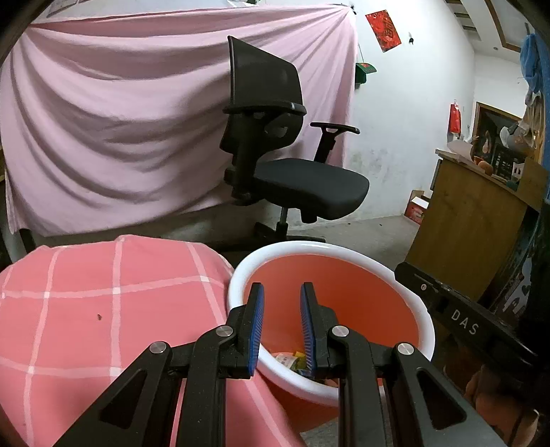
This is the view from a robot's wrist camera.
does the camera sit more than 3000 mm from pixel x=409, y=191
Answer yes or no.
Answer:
No
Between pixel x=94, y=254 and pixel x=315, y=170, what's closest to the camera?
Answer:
Pixel x=94, y=254
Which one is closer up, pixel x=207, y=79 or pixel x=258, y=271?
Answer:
Pixel x=258, y=271
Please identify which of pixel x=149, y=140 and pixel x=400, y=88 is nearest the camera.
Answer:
Pixel x=149, y=140
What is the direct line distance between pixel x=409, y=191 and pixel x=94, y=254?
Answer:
~2373 mm
